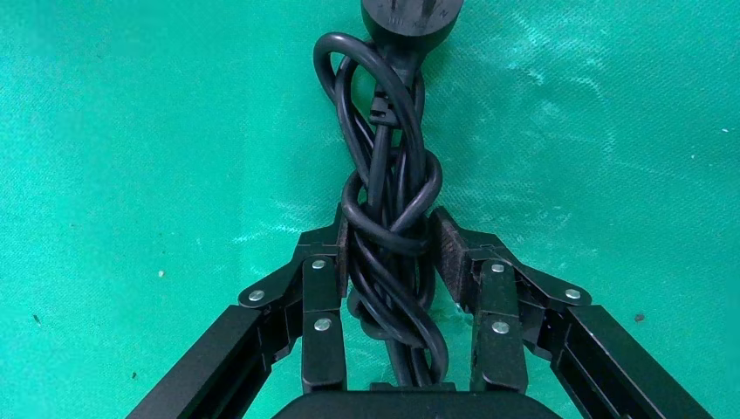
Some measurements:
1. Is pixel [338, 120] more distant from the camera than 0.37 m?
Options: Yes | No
No
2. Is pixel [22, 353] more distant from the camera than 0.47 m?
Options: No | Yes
No
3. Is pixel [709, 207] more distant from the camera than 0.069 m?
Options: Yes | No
Yes
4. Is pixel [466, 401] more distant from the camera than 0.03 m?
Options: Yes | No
Yes
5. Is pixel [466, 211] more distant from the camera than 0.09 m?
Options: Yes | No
Yes
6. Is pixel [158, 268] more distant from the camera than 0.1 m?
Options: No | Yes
Yes
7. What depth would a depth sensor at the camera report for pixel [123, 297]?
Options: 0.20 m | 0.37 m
0.20 m
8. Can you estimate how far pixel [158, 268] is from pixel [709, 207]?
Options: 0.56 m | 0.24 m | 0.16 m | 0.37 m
0.24 m
